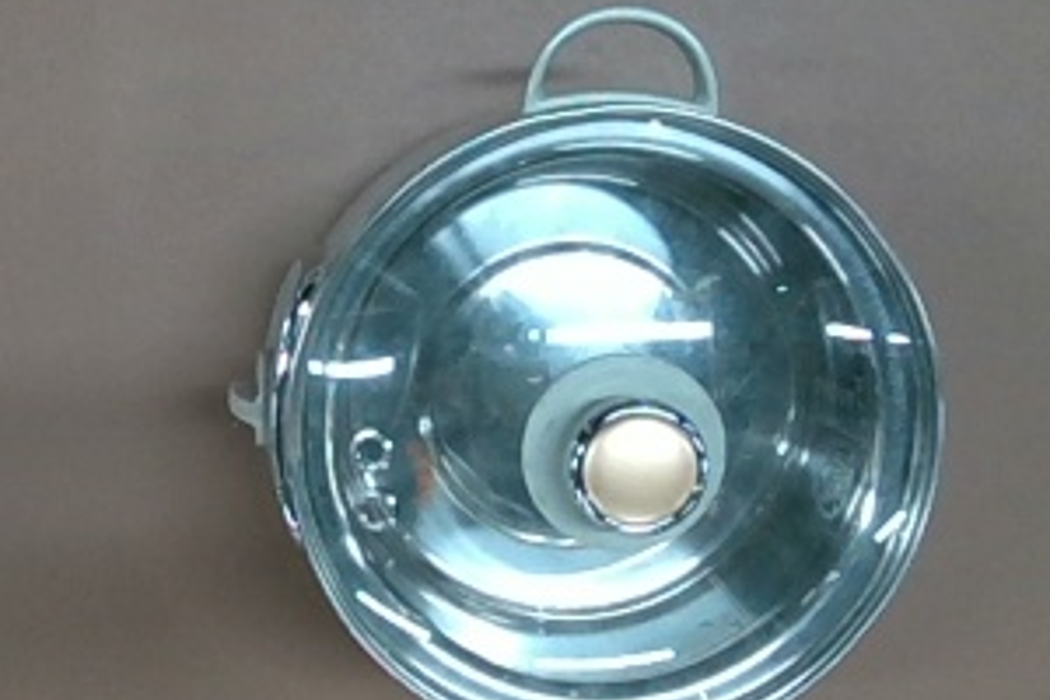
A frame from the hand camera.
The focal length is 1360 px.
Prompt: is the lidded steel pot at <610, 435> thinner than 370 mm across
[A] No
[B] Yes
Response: B

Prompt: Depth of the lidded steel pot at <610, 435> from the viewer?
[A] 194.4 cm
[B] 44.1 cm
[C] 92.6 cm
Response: B

